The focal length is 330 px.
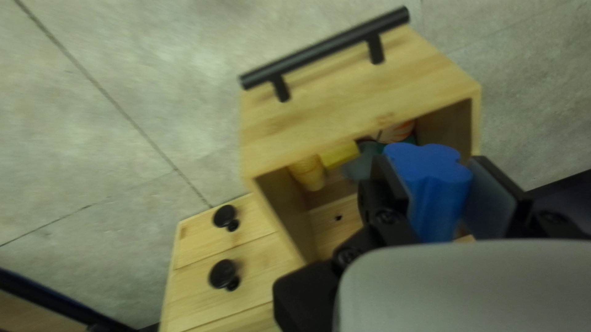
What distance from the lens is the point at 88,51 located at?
0.289 metres

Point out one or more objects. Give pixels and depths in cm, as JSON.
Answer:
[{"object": "blue lobed block", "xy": [430, 185], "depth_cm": 14.7}, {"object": "yellow block", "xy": [339, 155], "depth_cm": 34.0}, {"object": "open drawer", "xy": [363, 105], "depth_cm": 21.6}]

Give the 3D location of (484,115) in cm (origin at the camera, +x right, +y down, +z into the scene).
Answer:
(22.6, -6.1, 39.4)

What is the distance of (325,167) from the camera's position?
1.160 ft

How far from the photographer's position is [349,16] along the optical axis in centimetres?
30.2

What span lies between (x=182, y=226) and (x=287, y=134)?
0.898 ft

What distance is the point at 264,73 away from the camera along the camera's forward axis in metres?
0.239

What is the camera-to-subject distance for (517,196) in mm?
120

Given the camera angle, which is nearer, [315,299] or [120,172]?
[315,299]

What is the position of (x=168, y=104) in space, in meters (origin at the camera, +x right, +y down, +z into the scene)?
(-0.128, -0.063, 0.333)

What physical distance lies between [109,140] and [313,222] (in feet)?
0.791

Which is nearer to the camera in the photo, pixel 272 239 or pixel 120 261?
pixel 272 239

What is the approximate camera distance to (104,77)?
1.001ft

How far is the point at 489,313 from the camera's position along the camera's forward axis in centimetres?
6.4

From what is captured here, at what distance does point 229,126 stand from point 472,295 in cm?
31.9

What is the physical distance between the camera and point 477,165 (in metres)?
0.145

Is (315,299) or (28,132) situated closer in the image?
(315,299)

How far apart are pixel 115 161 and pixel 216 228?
0.137 m
